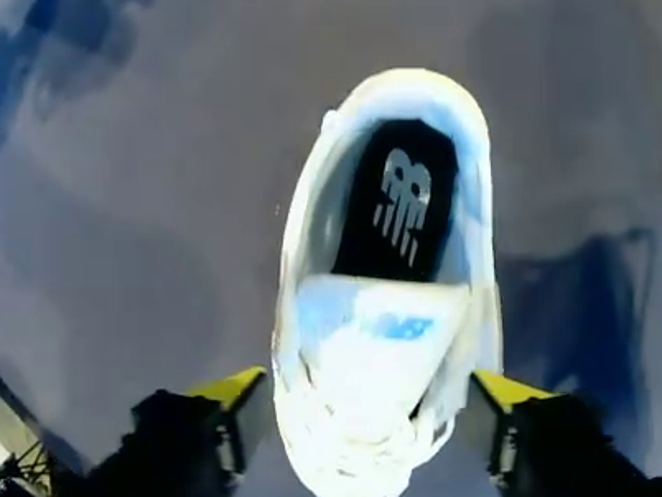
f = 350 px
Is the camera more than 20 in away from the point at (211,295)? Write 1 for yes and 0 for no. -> 0
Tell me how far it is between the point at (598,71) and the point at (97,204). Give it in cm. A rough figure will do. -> 42 cm
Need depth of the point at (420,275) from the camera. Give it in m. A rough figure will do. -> 0.18 m
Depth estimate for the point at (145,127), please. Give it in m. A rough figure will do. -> 0.23 m
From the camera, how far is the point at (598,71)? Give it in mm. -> 190 mm
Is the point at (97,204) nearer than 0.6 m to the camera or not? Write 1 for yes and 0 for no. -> 1
